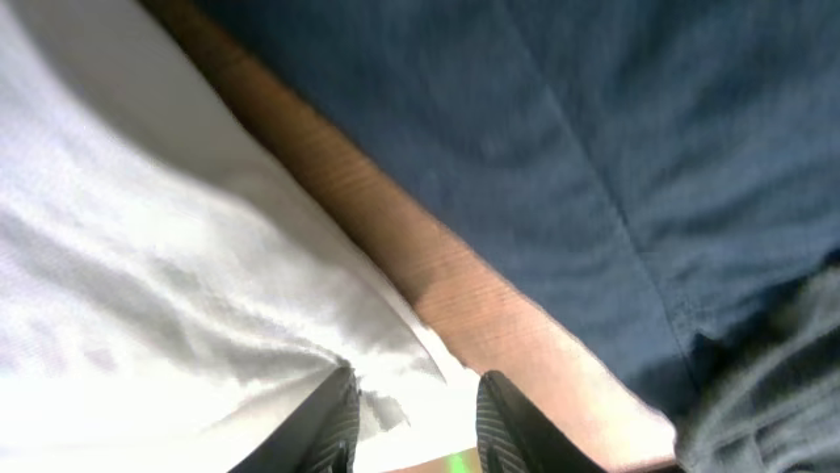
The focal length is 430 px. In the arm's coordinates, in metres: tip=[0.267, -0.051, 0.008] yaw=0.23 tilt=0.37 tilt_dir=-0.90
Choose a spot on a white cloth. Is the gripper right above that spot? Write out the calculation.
White cloth: at (193, 296)
Where the gripper would land: (407, 341)
Error right in the image ≈ -0.041 m
Error up in the image ≈ 0.025 m
Image right, in the arm's axes = (cos(yaw), sin(yaw)) = (cos(0.23), sin(0.23)) = (0.974, 0.228)
Image up, in the arm's axes = (-sin(yaw), cos(yaw)) = (-0.228, 0.974)
Move = error right · image right + error up · image up = -0.041 · (0.974, 0.228) + 0.025 · (-0.228, 0.974) = (-0.046, 0.015) m
Goal = tip + move = (0.267, -0.051) + (-0.046, 0.015) = (0.221, -0.036) m
Length of the move = √((-0.046)² + 0.015²) = 0.048 m
Lined up (within 0.02 m)? 0.048 ≥ 0.02, so no
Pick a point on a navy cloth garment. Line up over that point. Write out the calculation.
Navy cloth garment: at (608, 132)
Where the gripper would land: (407, 341)
Error right in the image ≈ 0.030 m
Error up in the image ≈ 0.059 m
Image right, in the arm's axes = (cos(yaw), sin(yaw)) = (cos(0.23), sin(0.23)) = (0.974, 0.228)
Image up, in the arm's axes = (-sin(yaw), cos(yaw)) = (-0.228, 0.974)
Move = error right · image right + error up · image up = 0.030 · (0.974, 0.228) + 0.059 · (-0.228, 0.974) = (0.016, 0.064) m
Goal = tip + move = (0.267, -0.051) + (0.016, 0.064) = (0.283, 0.013) m
Length of the move = √(0.016² + 0.064²) = 0.066 m
Lined up already (within 0.02 m)? 0.066 ≥ 0.02, so no
